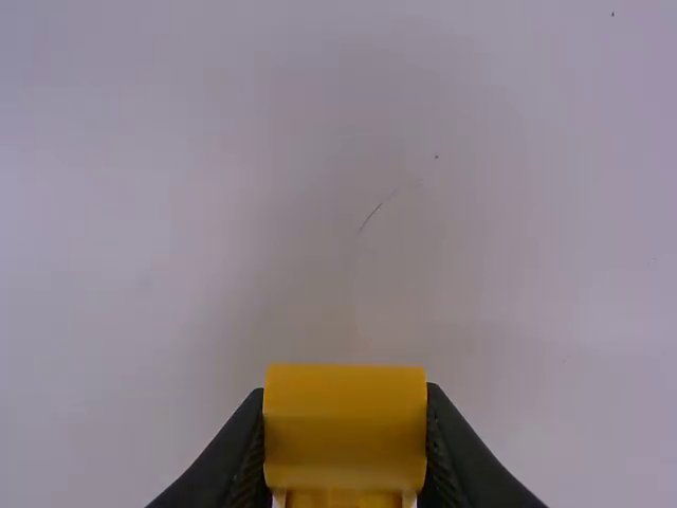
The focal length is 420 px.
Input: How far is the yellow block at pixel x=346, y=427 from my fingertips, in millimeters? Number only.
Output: 14
